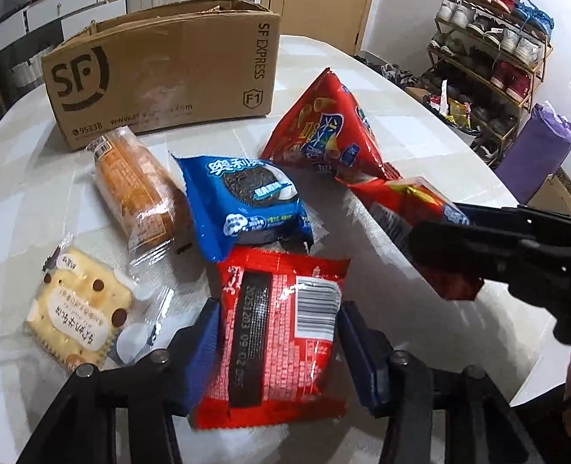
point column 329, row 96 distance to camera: 13.4 centimeters.
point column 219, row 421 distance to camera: 8.6 centimeters.
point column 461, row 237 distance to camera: 8.1 centimeters.
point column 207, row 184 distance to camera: 11.4 centimeters.
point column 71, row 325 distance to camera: 9.4 centimeters.
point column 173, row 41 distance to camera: 14.1 centimeters.
